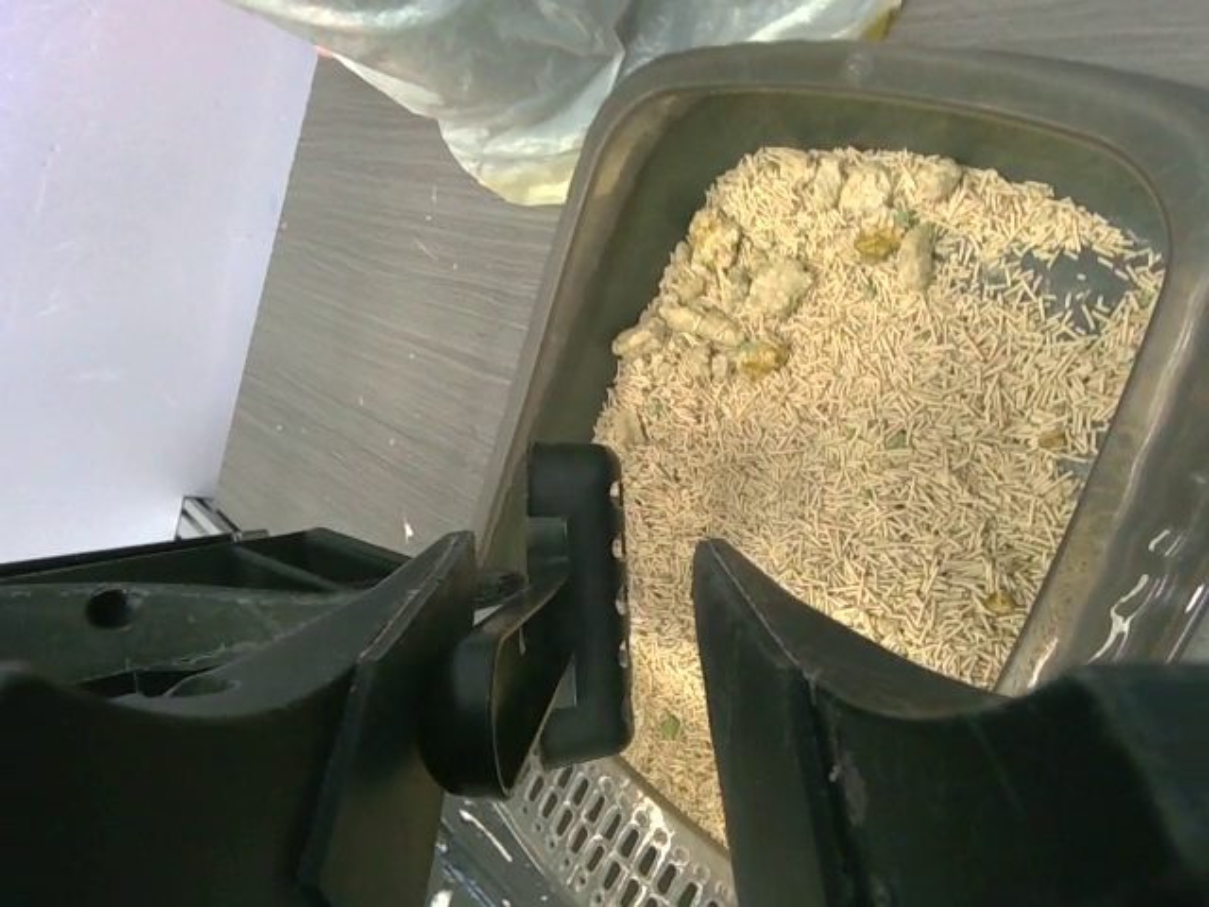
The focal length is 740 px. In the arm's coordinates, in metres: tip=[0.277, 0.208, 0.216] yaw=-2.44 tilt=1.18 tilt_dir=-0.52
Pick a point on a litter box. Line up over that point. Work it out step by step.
Litter box: pixel (1119, 140)
Spot straight below the gripper: (895, 572)
Error right in the picture: about 0.092 m
Error up in the picture: about 0.095 m
Picture right, in the arm's axes = (cos(yaw), sin(yaw)) = (cos(-2.44), sin(-2.44)) = (-0.764, -0.645)
Picture up, in the arm's axes = (-sin(yaw), cos(yaw)) = (0.645, -0.764)
Move = error right * picture right + error up * picture up = 0.092 * (-0.764, -0.645) + 0.095 * (0.645, -0.764) = (-0.009, -0.132) m
Goal = tip + move = (0.277, 0.208) + (-0.009, -0.132) = (0.268, 0.076) m
Length of the move = sqrt((-0.009)^2 + (-0.132)^2) = 0.132 m
Lined up before the move (within 0.02 m)? 0.132 >= 0.02, so no
